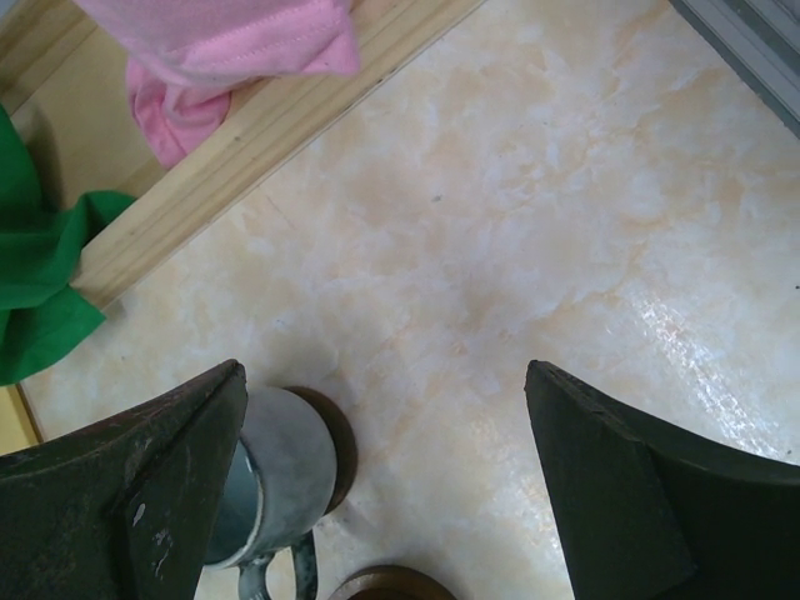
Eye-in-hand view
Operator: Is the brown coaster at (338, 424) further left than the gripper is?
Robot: yep
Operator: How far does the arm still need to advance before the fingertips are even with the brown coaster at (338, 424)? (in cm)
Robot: approximately 6.7 centimeters
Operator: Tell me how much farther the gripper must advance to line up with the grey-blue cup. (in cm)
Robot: approximately 1.3 centimeters
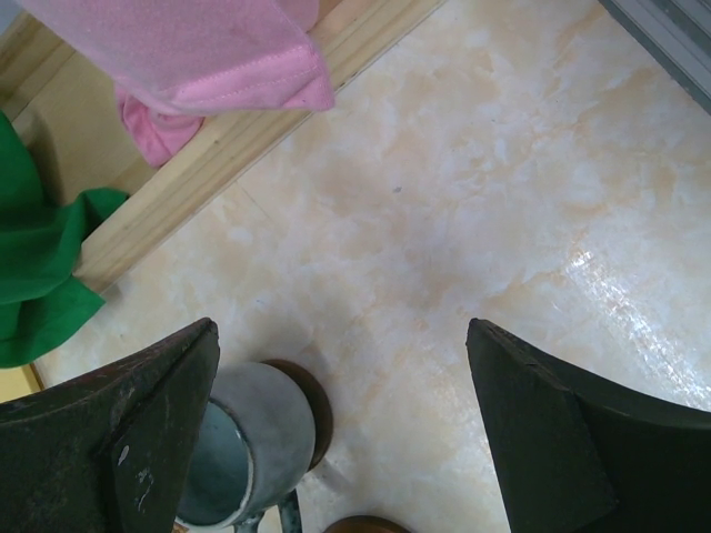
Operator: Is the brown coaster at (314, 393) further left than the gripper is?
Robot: yep
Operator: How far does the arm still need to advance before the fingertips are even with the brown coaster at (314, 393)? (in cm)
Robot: approximately 5.7 centimeters
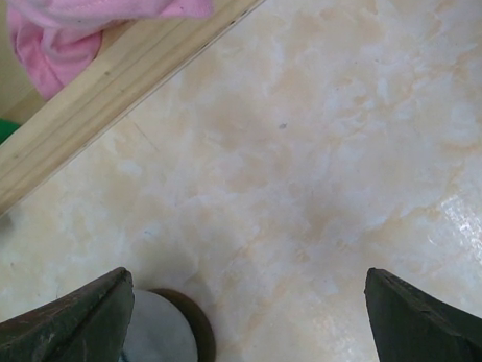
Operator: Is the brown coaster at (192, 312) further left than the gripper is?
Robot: yep
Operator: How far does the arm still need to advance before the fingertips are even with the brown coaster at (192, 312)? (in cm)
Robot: approximately 6.9 centimeters
